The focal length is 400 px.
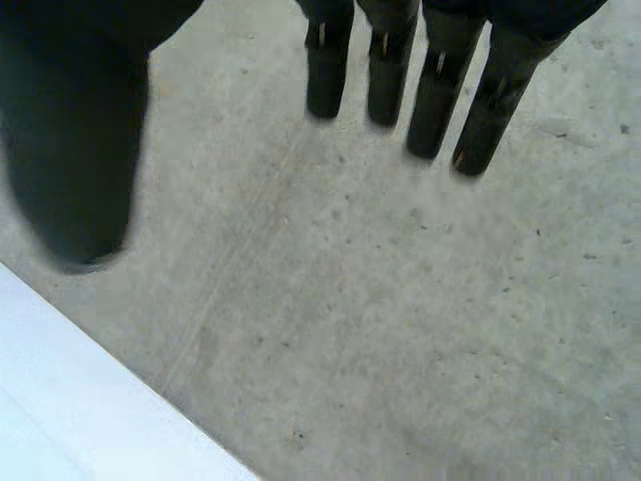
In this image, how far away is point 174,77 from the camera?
65.4cm

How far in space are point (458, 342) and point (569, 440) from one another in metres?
0.150

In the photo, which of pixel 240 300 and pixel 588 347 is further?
pixel 240 300

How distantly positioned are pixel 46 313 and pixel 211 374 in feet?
0.987

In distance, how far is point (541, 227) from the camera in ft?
1.515

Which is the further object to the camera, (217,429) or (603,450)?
(217,429)

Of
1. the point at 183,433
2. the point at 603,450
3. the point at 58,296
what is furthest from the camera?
the point at 58,296

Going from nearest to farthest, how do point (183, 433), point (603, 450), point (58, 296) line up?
point (603, 450)
point (183, 433)
point (58, 296)

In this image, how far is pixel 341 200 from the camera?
0.540 meters

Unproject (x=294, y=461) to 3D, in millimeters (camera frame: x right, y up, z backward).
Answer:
(-29, -291, -509)

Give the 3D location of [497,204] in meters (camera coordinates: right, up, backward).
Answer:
(0.220, 0.040, -0.480)

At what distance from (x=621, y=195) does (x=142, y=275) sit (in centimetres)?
65.2

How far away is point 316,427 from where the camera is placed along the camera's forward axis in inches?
19.98

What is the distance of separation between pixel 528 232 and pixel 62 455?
1.827 ft

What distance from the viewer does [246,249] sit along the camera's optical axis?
1.877 ft

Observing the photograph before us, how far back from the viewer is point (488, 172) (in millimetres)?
487

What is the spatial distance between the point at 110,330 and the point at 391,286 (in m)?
0.446

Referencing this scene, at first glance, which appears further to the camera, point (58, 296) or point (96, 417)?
point (58, 296)

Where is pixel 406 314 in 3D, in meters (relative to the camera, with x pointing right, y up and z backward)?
(0.111, -0.096, -0.494)

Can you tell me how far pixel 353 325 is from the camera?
0.512 metres

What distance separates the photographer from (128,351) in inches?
23.90

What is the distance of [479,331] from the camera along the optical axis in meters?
0.467

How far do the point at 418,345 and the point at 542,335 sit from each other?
0.458 ft
